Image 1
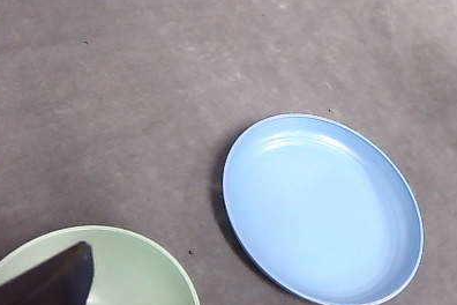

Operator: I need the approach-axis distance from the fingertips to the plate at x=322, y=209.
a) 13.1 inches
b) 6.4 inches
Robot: a
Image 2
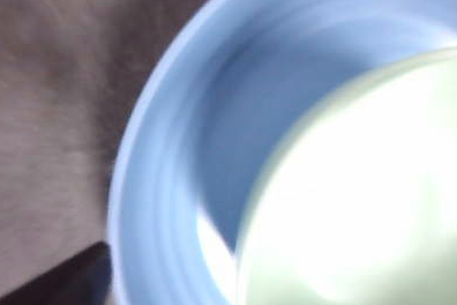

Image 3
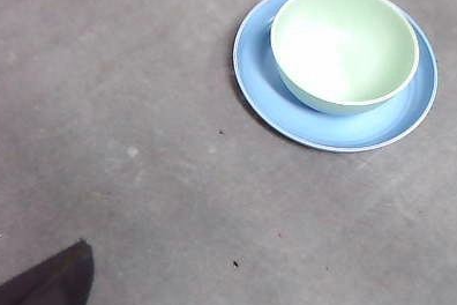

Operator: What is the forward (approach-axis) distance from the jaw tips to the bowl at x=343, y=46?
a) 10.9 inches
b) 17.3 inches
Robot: b
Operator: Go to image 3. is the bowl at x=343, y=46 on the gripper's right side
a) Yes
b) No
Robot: a
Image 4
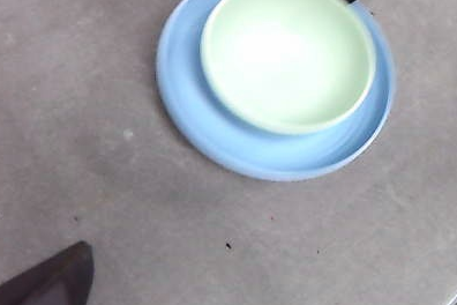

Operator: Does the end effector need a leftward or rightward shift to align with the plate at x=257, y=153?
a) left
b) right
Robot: a
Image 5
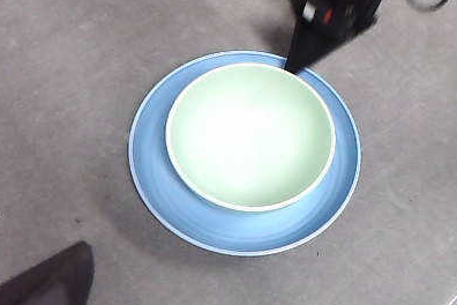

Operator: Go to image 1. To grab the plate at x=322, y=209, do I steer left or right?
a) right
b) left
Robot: a
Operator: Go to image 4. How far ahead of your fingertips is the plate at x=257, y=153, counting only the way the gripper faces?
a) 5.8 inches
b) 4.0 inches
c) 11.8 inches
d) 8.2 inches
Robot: c
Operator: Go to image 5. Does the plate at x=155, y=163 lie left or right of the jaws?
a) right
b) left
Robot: b
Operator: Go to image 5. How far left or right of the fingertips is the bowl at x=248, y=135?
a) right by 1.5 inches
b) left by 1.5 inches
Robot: b
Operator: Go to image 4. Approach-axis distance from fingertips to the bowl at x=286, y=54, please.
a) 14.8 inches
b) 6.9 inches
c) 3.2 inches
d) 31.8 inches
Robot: a
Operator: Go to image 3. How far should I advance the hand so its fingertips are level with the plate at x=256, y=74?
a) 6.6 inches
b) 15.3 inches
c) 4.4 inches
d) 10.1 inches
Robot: b
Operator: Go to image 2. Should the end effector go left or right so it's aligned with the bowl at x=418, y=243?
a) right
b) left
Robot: a
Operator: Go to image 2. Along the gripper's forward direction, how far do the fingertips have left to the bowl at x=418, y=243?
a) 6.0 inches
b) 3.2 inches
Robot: b
